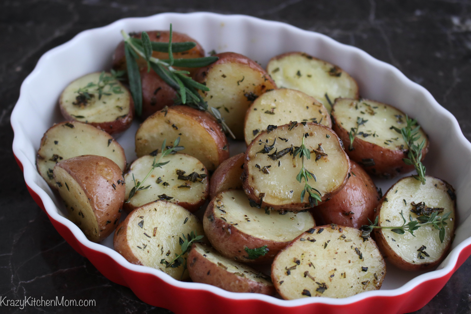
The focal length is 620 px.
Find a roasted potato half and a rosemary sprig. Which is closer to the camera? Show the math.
Roasted potato half: at (328, 265), depth ≈ 25.5 cm
Rosemary sprig: at (168, 73), depth ≈ 32.3 cm
Compare the depths: 25.5 < 32.3
Answer: roasted potato half
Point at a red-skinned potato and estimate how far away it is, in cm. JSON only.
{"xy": [250, 228], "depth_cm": 26.0}
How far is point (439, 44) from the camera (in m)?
0.418
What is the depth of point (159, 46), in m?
0.326
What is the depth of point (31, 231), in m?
0.311
